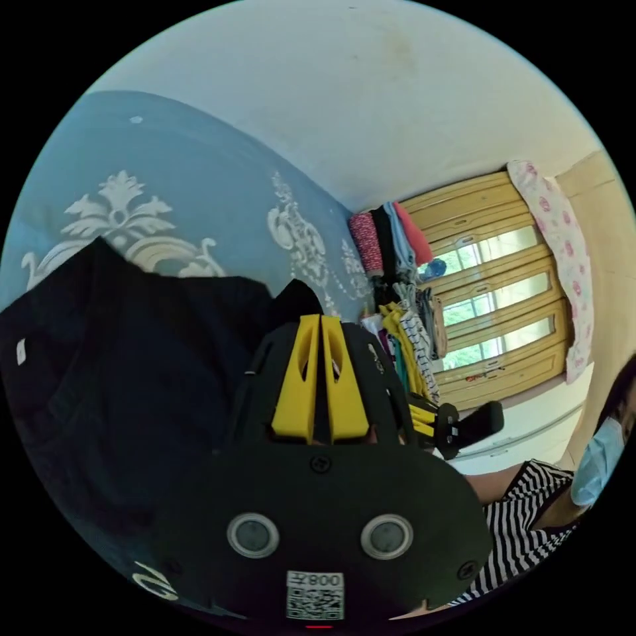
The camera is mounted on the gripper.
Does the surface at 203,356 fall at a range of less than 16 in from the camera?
yes
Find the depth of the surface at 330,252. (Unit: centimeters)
58.7 cm, roughly.
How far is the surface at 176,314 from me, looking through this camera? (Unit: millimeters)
145 mm, roughly.
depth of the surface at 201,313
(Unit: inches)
6.7 in, roughly.
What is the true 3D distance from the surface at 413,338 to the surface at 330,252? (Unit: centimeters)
approx 37.3 cm
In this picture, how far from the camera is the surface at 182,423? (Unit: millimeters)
I'd say 119 mm.
